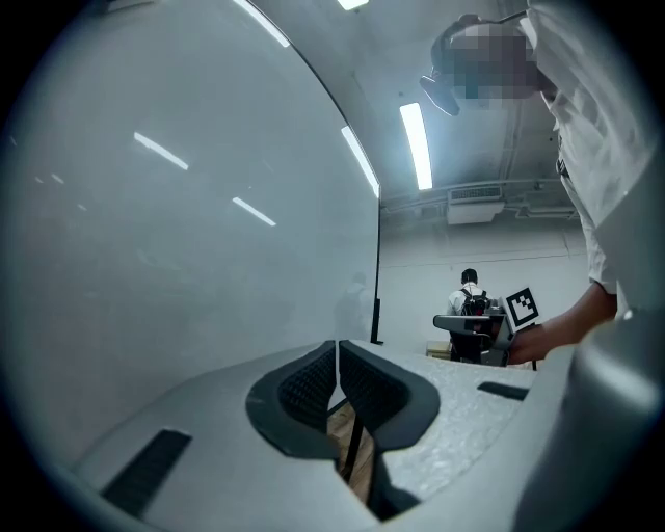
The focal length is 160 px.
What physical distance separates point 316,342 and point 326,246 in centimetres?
19.7

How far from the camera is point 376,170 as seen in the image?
98.38 inches

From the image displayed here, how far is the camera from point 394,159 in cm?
222.5

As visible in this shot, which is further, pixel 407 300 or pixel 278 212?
pixel 407 300

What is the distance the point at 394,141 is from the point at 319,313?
2.693 meters

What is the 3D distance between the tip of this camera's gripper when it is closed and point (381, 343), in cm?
337.3

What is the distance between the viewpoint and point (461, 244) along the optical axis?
8.904 ft

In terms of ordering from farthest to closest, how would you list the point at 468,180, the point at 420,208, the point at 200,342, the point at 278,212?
the point at 420,208, the point at 468,180, the point at 278,212, the point at 200,342

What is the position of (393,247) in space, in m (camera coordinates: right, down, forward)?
(1.372, -0.381, 3.526)

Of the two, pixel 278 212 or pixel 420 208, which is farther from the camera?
pixel 420 208

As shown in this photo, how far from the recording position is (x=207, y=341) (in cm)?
13.3

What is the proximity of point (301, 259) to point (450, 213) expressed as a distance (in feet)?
10.758

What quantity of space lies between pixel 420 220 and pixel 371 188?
335.2 centimetres

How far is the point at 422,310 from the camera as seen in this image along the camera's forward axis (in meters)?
2.777

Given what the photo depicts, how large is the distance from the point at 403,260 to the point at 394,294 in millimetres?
789

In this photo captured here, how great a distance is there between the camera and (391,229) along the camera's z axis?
3.691 metres

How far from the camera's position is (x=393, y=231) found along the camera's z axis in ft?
11.945

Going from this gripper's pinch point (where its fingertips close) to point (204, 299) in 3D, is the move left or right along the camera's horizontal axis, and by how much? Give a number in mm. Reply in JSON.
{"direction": "left", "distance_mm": 146}

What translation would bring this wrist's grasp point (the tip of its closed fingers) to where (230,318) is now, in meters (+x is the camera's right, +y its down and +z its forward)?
(-0.130, 0.011, 0.050)

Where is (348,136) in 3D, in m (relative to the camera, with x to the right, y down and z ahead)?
(0.051, -0.463, 0.477)

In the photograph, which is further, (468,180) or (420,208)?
(420,208)

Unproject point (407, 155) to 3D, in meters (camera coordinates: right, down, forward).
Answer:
(1.177, -1.749, 2.094)

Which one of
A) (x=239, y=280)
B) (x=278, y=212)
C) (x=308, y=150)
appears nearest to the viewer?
(x=239, y=280)

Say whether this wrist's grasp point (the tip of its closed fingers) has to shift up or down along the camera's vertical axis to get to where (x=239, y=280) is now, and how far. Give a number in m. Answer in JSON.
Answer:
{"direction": "up", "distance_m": 0.034}

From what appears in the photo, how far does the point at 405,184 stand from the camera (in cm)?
267.1

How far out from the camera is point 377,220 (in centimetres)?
66.9

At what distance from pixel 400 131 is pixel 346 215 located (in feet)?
7.836
